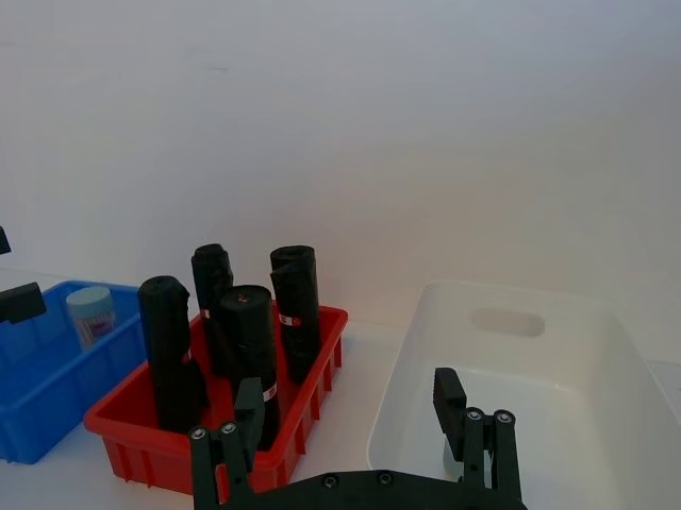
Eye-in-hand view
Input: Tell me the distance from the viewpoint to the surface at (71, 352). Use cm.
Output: 55.6
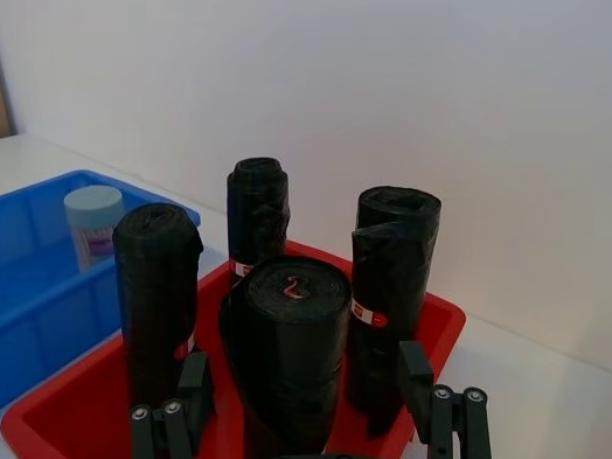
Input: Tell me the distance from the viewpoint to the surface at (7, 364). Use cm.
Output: 30.1
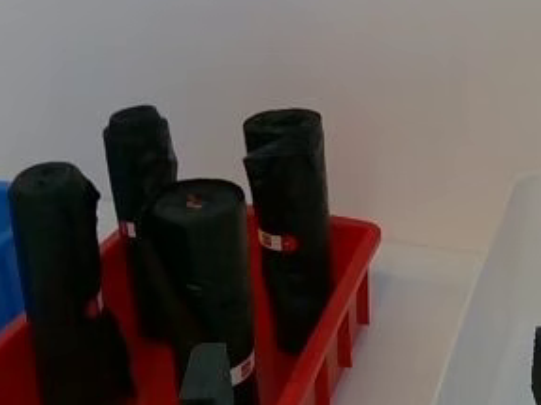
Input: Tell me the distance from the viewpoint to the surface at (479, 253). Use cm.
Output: 60.2
